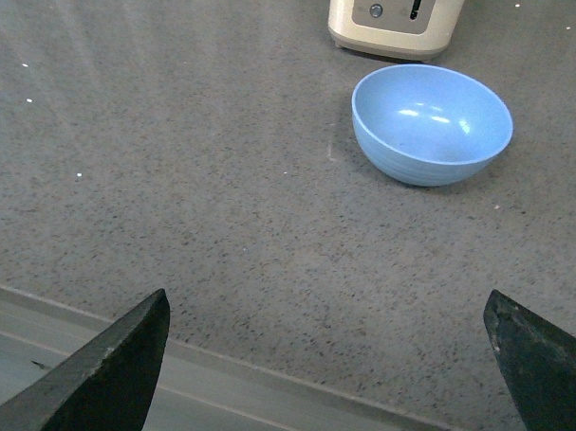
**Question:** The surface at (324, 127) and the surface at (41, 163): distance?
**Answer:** 272 millimeters

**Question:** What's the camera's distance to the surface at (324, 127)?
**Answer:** 389 millimeters

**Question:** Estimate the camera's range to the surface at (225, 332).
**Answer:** 252 millimeters

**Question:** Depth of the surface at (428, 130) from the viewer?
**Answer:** 374 millimeters

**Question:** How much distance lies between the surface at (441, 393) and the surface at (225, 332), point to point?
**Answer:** 142 millimeters

